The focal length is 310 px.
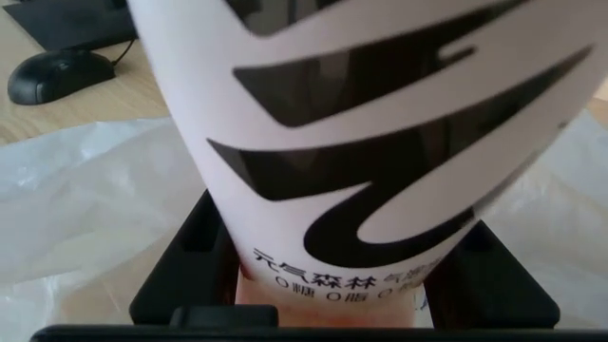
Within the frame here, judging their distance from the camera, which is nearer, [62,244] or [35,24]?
[62,244]

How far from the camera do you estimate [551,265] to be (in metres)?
0.14

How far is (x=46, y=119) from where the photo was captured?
25.2 centimetres

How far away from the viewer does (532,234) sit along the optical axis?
146 mm

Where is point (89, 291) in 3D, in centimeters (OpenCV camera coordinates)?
(-10.3, 5.8, 15.1)

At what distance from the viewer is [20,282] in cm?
15.3

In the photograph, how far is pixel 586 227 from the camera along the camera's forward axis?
0.13m

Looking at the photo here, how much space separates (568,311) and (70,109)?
0.36 m

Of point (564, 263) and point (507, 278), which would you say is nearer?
point (507, 278)

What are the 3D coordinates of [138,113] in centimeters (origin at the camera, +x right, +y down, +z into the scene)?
(-13.8, -5.0, 26.0)

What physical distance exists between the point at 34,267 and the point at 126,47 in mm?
263

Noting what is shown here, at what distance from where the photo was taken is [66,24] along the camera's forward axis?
0.39m

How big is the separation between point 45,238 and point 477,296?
207 mm

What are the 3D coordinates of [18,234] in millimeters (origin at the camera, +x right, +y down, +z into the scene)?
(-158, 34, 172)

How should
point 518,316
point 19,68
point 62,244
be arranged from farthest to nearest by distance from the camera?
1. point 19,68
2. point 62,244
3. point 518,316

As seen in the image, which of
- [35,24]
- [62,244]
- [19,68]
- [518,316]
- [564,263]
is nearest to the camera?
[518,316]

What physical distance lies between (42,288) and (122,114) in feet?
0.50

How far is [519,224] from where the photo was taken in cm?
15.0

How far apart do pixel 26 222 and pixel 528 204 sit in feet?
0.88

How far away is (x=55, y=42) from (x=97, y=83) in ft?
0.37

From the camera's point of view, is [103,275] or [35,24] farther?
[35,24]

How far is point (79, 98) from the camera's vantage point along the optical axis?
27.6 cm

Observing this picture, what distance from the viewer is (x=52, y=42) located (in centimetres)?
34.6
